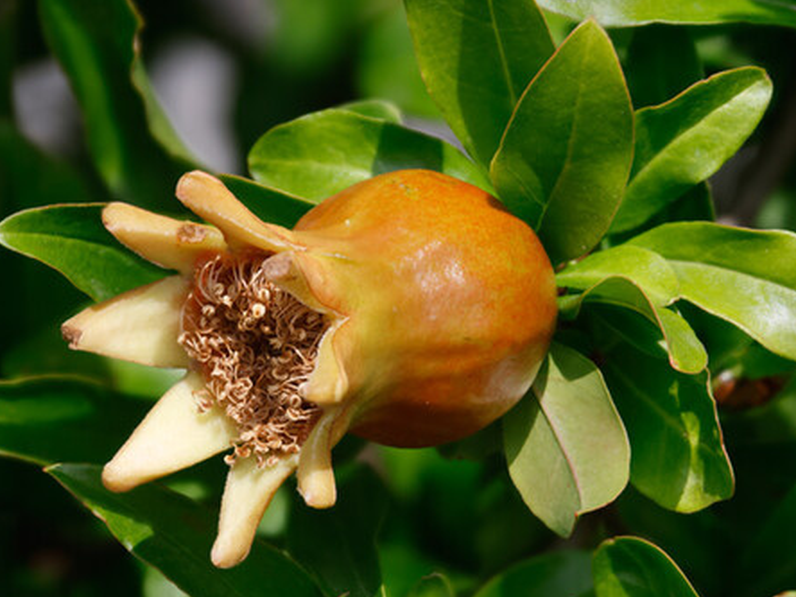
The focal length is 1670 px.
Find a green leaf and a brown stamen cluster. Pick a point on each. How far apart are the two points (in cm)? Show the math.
Green leaf: at (569, 146), depth: about 19.7 cm
Brown stamen cluster: at (253, 354), depth: about 19.7 cm
Gap across the image: about 4.5 cm
Depth gap = 19.7 - 19.7 = 0.0 cm
Straight-line distance = sqrt(gap across the image^2 + depth gap^2) = sqrt(4.5^2 + 0.0^2) = 4.5 cm
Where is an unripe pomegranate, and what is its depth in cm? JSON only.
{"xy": [321, 332], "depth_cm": 19.1}
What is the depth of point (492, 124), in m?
0.21
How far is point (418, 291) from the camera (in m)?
0.18
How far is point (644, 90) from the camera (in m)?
0.22
